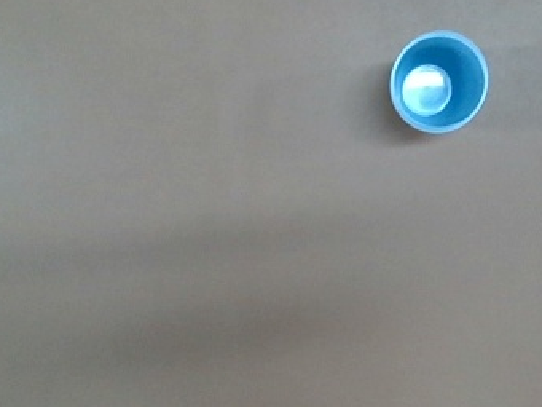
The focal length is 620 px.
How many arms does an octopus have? An octopus has eight arms.
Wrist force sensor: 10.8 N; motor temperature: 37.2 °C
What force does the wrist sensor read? 10.8 N
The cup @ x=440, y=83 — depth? 58.1 cm
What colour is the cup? Light blue
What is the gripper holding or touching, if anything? Nothing that can be seen
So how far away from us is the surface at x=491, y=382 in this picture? 61.7 cm
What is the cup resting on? A plain, flat surface
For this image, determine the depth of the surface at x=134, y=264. 66.5 cm
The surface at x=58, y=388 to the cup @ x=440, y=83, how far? 52.1 cm
